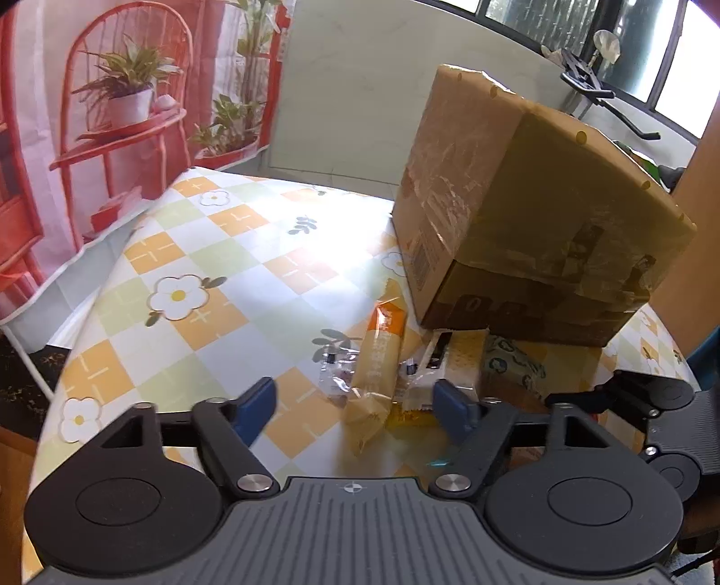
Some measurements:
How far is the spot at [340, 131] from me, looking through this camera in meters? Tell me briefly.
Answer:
About 1.491 m from the camera.
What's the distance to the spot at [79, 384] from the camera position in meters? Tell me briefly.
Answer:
The depth is 0.187 m.
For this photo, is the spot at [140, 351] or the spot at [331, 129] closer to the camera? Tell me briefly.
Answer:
The spot at [140, 351] is closer.
